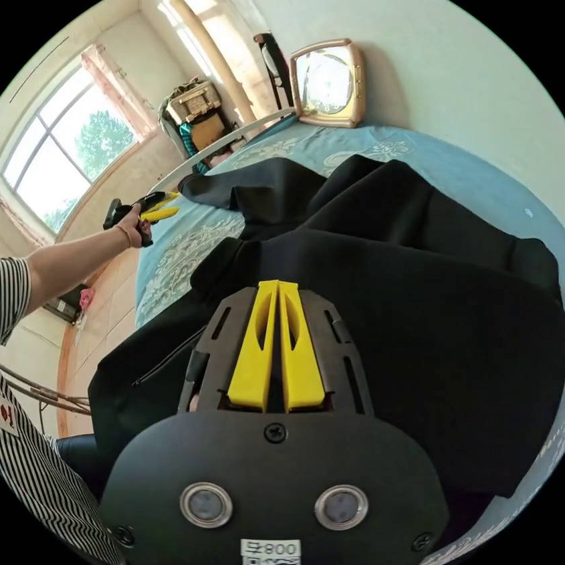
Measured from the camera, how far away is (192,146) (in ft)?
5.914

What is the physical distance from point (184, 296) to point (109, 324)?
2.142m

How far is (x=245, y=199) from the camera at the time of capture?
39.2cm

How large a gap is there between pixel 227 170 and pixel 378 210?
70.5cm

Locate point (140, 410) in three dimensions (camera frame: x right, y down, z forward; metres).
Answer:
(-0.251, 0.226, 0.225)

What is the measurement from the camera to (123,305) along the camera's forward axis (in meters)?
1.556

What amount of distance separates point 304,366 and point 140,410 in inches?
14.26

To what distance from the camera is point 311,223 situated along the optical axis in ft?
0.862

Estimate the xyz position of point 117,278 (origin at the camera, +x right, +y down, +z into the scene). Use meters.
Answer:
(-2.290, -0.077, 1.998)

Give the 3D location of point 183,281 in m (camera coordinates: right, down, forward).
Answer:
(-0.225, -0.003, 0.392)

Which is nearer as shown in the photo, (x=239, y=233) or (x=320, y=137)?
(x=239, y=233)

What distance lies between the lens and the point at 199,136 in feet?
5.717

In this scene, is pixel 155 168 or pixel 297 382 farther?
pixel 155 168

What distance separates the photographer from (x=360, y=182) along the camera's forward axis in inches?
9.78

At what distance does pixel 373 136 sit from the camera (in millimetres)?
485

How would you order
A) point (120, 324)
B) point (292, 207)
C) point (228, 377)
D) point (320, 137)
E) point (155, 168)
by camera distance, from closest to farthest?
point (228, 377) < point (292, 207) < point (320, 137) < point (120, 324) < point (155, 168)

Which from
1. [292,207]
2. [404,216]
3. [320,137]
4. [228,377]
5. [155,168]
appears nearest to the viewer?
[228,377]

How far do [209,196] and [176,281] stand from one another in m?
0.332

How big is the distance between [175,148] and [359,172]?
10.124 feet

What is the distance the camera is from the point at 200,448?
36 mm

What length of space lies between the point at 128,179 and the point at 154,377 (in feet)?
10.779

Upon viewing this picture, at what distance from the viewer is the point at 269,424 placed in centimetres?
4.5
